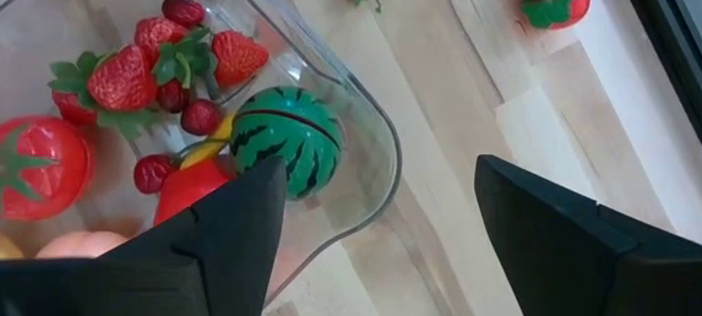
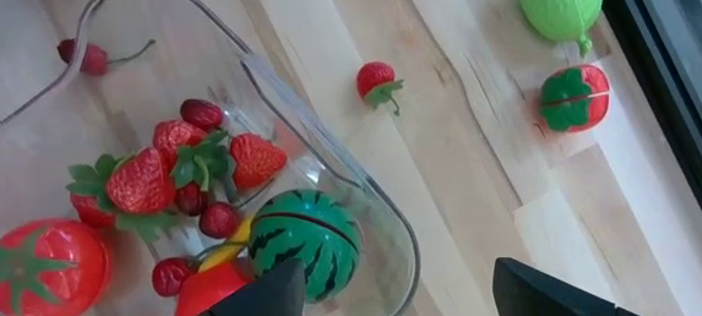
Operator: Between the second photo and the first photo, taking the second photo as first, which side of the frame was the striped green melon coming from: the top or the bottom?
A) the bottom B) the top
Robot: A
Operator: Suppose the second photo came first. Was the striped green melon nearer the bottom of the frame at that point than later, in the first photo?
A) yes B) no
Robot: A
